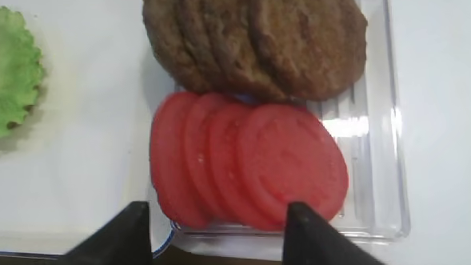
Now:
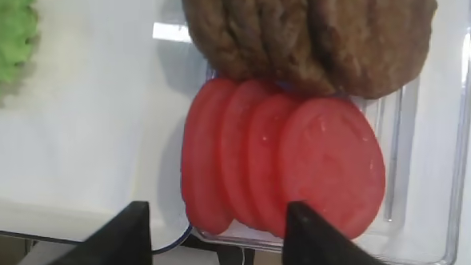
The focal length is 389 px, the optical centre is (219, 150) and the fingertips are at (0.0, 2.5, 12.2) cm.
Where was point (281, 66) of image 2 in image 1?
[231, 73]
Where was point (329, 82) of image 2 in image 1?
[277, 88]
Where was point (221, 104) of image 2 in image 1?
[184, 109]
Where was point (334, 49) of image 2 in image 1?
[272, 54]
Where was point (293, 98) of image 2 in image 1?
[251, 106]
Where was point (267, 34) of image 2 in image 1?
[215, 48]
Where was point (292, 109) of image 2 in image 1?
[248, 112]
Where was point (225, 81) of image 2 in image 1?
[189, 93]
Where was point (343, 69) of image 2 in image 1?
[283, 72]
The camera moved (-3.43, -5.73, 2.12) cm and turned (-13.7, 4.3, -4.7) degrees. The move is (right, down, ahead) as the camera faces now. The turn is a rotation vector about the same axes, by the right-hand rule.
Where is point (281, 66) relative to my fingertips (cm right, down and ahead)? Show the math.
In image 1: (231, 73)
Lens distortion: small
Corrected for the turn = (231, 73) rotated by (13.7, -4.3, 4.7) degrees = (212, -30)
Parallax in y = -30 - 66 = -96 px
Pixels from centre = -30 - 150 = -180 px
Depth = (focal length * move down - pixels from centre * move ahead) / parallax = (389 * (-5.73) - (-180) * 2.12) / (-96) = (-2228.97 - (-381.6)) / (-96) = -1847.37 / (-96) = 19.2 cm
Right of the camera = (x - centre x) * depth / focal length = (281 - 219) * 19.2 / 389 = 3.1 cm
Down from the camera = (y - centre y) * depth / focal length = (66 - 150) * 19.2 / 389 = -4.1 cm
Offset = (right, down, depth) - fingertips = (3.1, -4.1, 19.2) - (0.0, 2.5, 12.2) = (3.1, -6.6, 7.0) cm
Would the fingertips close on that exact spot? no
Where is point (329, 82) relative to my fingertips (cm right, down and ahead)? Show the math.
In image 1: (277, 88)
Lens distortion: small
Corrected for the turn = (277, 88) rotated by (13.7, -4.3, 4.7) degrees = (259, -8)
Parallax in y = -8 - 82 = -90 px
Pixels from centre = -8 - 150 = -158 px
Depth = (focal length * move down - pixels from centre * move ahead) / parallax = (389 * (-5.73) - (-158) * 2.12) / (-90) = (-2228.97 - (-334.96)) / (-90) = -1894.01 / (-90) = 21.0 cm
Right of the camera = (x - centre x) * depth / focal length = (329 - 219) * 21.0 / 389 = 5.9 cm
Down from the camera = (y - centre y) * depth / focal length = (82 - 150) * 21.0 / 389 = -3.7 cm
Offset = (right, down, depth) - fingertips = (5.9, -3.7, 21.0) - (0.0, 2.5, 12.2) = (5.9, -6.2, 8.8) cm
Would the fingertips close on that exact spot? no
